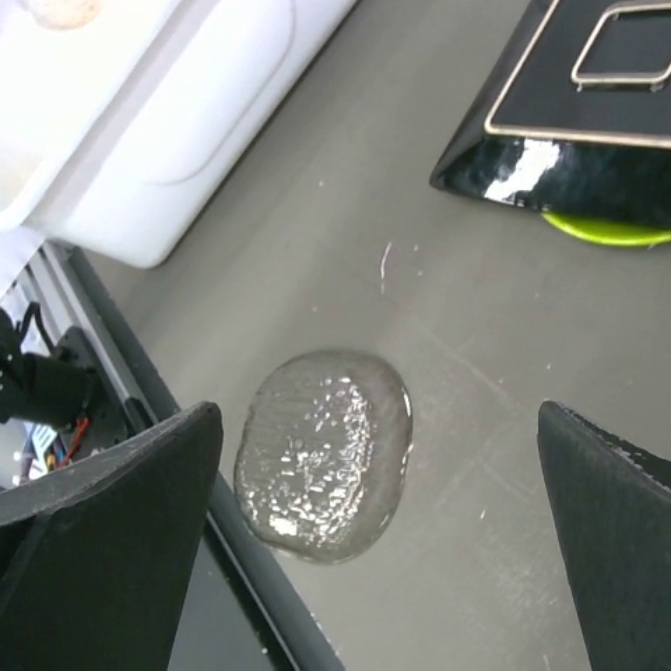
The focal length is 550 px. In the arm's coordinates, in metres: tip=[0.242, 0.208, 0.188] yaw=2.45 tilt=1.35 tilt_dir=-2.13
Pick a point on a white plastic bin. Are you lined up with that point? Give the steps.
White plastic bin: pixel (99, 132)
Spot straight below the gripper: (551, 503)
Error right in the picture ≈ -0.285 m
Error up in the picture ≈ 0.285 m
Picture right, in the arm's axes = (cos(yaw), sin(yaw)) = (cos(2.45), sin(2.45)) = (-0.770, 0.638)
Picture up, in the arm's axes = (-sin(yaw), cos(yaw)) = (-0.638, -0.770)
Move = error right · picture right + error up · picture up = -0.285 · (-0.770, 0.638) + 0.285 · (-0.638, -0.770) = (0.038, -0.401) m
New position = tip + move = (0.242, 0.208) + (0.038, -0.401) = (0.280, -0.193) m
Length of the move = √(0.038² + (-0.401)²) = 0.403 m
Lined up (within 0.02 m)? 0.403 ≥ 0.02, so no
